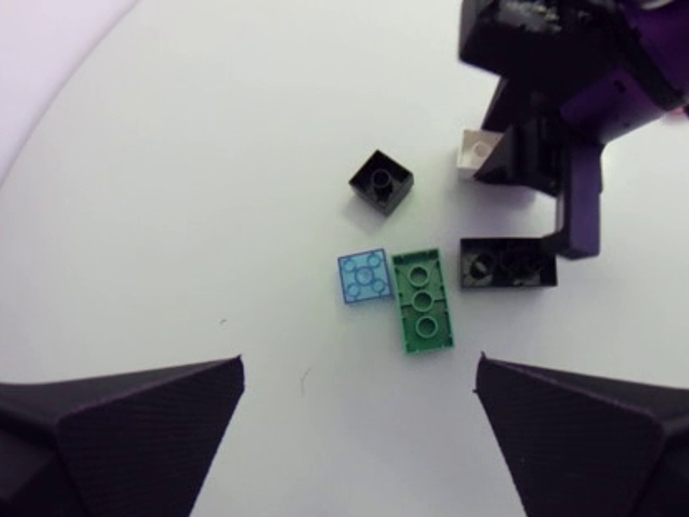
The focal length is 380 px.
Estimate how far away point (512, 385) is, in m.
0.089
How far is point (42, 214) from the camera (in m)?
0.350
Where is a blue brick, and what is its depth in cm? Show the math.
Pixel: (361, 277)
Edge pixels: (359, 252), (368, 301)
Span in pixels = √((368 - 359)² + (301 - 252)²) = 50 px
Actual span ≈ 3.2 cm
Distance from the camera = focal length × actual span / span in pixels = 380 × 3.2 / 50 = 24.3 cm
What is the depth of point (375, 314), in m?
0.254
